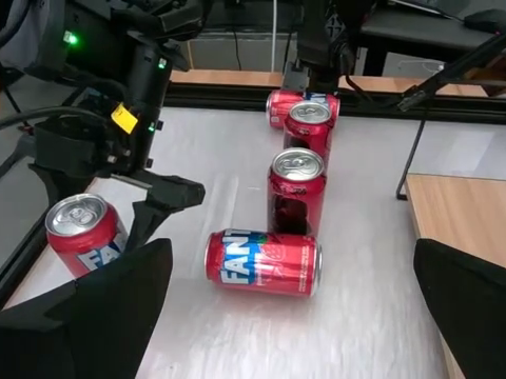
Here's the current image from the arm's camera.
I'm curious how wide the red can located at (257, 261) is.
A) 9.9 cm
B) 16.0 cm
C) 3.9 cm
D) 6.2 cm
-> D)
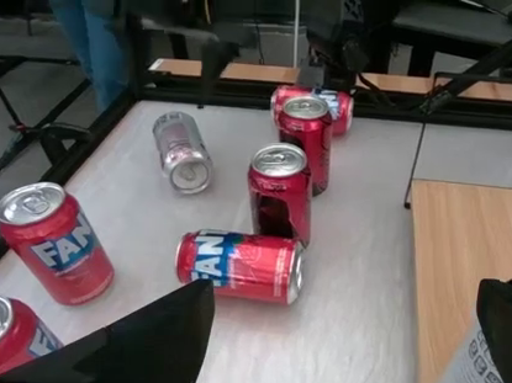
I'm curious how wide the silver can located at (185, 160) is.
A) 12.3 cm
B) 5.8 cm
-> B)
